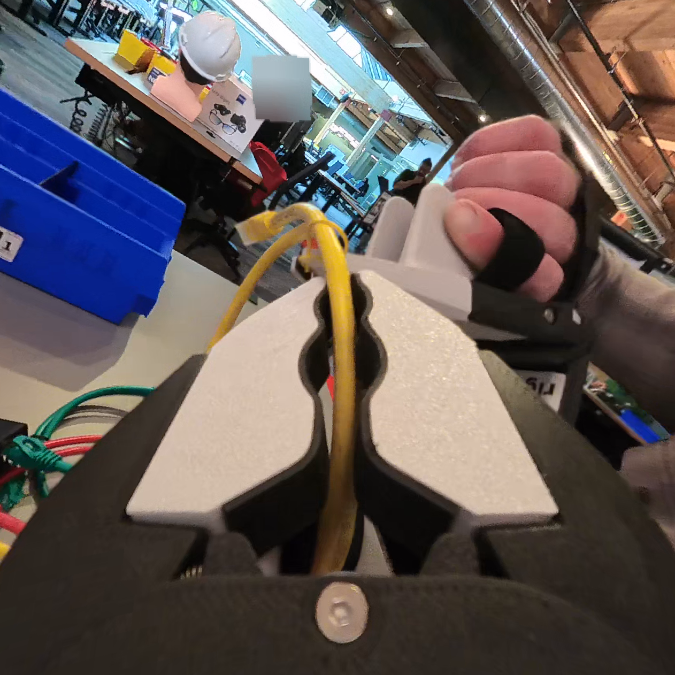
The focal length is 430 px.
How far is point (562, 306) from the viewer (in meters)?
0.173

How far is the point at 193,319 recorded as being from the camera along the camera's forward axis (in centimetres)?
59.4

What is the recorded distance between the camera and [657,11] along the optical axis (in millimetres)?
2974

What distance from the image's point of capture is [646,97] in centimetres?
423.4

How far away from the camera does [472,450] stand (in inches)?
2.88

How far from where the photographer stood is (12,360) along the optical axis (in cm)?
35.8

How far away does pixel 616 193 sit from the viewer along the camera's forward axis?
459.8 centimetres

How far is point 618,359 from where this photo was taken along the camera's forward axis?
404 mm

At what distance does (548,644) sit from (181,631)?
0.131 feet

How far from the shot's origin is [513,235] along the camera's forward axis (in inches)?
6.70

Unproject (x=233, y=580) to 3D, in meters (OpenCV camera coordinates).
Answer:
(-0.012, 0.029, 0.054)

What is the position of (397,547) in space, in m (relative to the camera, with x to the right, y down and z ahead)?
(0.049, 0.164, 0.352)

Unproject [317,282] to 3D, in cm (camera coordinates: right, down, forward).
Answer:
(-0.5, -1.6, 11.9)
